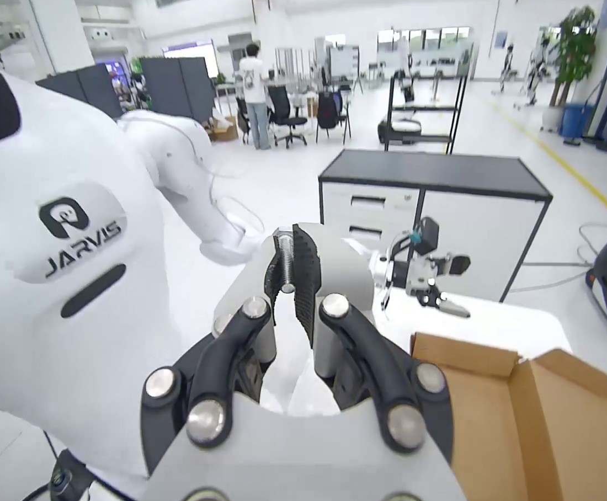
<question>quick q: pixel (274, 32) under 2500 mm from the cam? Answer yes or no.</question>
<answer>no</answer>
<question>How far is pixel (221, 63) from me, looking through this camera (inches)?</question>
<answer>213.7 in</answer>
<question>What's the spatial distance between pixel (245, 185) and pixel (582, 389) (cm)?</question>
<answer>298.8 cm</answer>
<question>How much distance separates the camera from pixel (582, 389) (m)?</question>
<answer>0.495 m</answer>
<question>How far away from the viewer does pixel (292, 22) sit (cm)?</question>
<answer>526.7 cm</answer>
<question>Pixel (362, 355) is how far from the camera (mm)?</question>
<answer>75 mm</answer>
